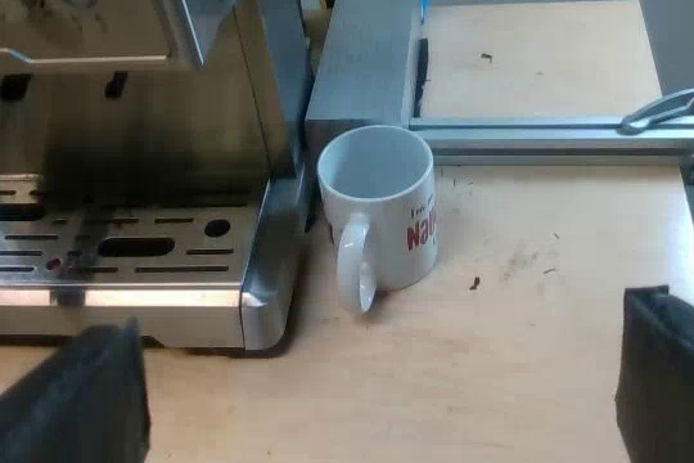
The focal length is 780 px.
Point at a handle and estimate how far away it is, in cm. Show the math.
Pixel: (356, 281)
Endpoints: (352, 215), (358, 313)
Span in pixels = sqrt((358 - 352)^2 + (313 - 215)^2) = 98 px
True span: about 6.6 cm
Depth = focal length * true span / span in pixels = 780 * 6.6 / 98 = 52.5 cm
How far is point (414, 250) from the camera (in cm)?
55.8
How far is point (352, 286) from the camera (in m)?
0.511
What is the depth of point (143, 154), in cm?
60.8
